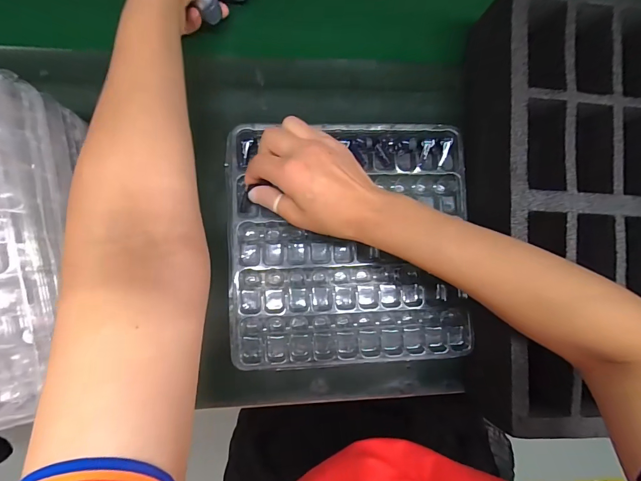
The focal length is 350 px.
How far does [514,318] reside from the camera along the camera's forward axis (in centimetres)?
28.1

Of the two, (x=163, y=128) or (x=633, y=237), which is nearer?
(x=163, y=128)

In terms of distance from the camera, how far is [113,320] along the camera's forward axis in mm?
179

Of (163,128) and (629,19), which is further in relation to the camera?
(629,19)

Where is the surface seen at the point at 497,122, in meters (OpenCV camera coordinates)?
(0.175, -0.117, 0.353)

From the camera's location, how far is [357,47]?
1.364 ft

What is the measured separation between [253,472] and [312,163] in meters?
0.368

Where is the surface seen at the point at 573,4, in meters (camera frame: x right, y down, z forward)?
(0.248, -0.230, 0.350)

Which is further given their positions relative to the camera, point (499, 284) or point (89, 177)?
point (499, 284)

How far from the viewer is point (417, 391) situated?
391mm

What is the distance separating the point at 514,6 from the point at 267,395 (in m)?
0.459

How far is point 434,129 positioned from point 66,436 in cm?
39.4

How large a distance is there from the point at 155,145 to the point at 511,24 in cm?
34.2

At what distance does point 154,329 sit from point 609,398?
30.1 centimetres

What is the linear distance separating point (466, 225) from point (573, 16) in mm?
254

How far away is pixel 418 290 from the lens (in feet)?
1.244

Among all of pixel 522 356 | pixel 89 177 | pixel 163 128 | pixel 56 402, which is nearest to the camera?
pixel 56 402

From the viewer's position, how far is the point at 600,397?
251mm

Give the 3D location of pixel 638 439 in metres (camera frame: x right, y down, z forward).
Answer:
(0.209, 0.130, 0.229)

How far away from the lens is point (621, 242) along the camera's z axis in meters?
0.339

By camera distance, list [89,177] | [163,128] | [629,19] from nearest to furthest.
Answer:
[89,177], [163,128], [629,19]

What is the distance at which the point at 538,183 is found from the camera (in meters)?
0.372

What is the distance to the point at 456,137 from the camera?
38.9cm
